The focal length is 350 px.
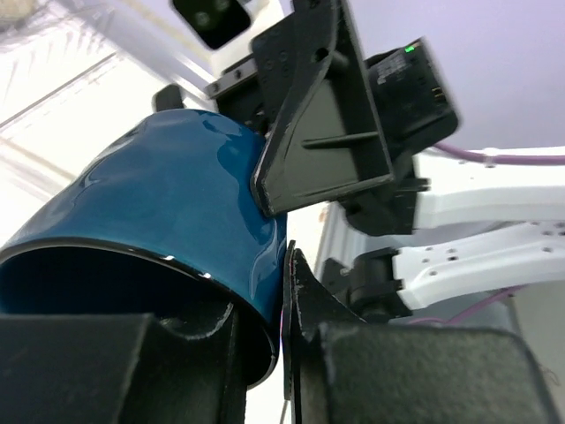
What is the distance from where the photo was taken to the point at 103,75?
0.508 metres

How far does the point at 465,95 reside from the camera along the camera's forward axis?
549 mm

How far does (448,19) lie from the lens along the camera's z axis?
0.480 m

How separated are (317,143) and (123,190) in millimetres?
78

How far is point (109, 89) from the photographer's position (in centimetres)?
50.1

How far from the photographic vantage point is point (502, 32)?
1.560ft

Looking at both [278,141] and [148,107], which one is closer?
[278,141]

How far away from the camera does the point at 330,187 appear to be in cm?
14.4

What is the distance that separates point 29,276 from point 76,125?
409 mm

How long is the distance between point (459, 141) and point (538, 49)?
0.564ft

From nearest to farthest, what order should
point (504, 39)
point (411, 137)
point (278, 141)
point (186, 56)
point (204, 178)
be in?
point (204, 178)
point (278, 141)
point (411, 137)
point (504, 39)
point (186, 56)

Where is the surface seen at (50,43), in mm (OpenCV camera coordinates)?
(-337, -243, 483)

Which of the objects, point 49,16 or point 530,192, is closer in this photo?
point 530,192

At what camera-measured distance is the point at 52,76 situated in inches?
18.03

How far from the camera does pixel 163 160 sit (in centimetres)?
10.1

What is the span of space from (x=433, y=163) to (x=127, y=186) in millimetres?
268

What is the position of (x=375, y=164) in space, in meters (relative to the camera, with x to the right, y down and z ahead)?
(0.041, -0.023, 0.162)

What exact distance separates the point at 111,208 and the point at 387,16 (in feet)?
1.743

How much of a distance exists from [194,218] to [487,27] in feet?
1.825

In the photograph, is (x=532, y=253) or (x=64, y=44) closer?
(x=532, y=253)

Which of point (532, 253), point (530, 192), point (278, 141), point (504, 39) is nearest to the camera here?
point (278, 141)

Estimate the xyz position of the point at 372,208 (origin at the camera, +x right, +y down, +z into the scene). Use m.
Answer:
(0.069, -0.005, 0.281)

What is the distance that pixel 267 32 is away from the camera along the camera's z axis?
190 mm
